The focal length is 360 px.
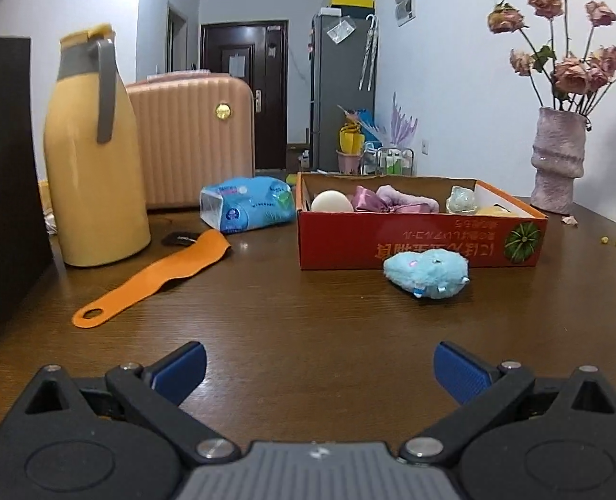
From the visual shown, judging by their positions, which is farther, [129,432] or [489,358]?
[489,358]

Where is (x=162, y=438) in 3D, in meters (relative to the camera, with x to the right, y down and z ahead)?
(-0.028, 0.036, 0.058)

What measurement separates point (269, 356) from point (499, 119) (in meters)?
1.385

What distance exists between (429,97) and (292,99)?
3100 millimetres

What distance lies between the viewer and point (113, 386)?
7.9 centimetres

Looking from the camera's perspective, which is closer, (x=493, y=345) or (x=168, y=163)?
(x=493, y=345)

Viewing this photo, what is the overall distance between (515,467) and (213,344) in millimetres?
271

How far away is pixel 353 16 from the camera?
2757 millimetres

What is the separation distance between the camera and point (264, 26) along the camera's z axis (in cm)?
416.9

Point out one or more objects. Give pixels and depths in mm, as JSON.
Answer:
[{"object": "fluffy light-blue plush toy", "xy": [426, 273], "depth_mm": 335}, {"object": "white ball", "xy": [332, 202], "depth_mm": 496}, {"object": "red cardboard box", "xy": [419, 237], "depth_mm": 400}, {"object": "bench", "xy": [324, 320], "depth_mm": 322}]

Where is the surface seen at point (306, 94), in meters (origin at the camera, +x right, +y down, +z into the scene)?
(-0.029, -2.128, 4.570)

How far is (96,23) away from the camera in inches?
82.61

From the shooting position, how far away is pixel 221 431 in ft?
0.664

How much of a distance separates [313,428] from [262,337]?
108 millimetres

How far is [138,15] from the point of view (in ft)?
7.083

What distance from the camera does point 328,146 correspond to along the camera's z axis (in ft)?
10.387

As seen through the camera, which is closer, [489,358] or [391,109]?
[489,358]

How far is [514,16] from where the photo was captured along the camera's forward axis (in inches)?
17.37
